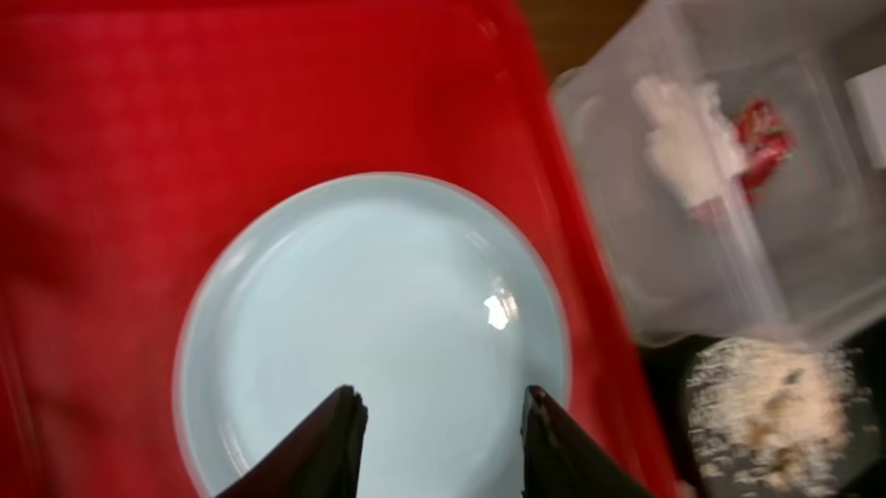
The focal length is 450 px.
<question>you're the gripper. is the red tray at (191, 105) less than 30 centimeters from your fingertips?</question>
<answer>yes</answer>
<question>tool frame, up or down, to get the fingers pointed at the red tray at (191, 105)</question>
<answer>up</answer>
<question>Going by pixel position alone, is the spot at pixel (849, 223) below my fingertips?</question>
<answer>no</answer>
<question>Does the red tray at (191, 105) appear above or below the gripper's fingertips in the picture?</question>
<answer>above</answer>
